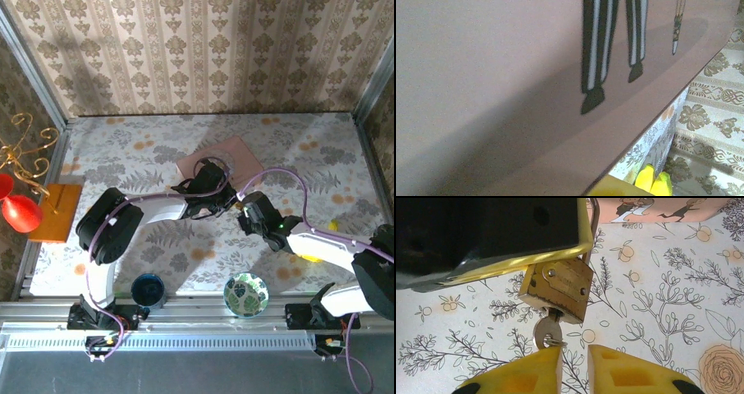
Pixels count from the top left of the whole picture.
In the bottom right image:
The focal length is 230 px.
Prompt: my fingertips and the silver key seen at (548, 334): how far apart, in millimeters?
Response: 15 mm.

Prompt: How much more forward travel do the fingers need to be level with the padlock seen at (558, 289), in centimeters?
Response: 0.9 cm.

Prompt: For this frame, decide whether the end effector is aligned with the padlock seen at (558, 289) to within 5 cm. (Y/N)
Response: Y.

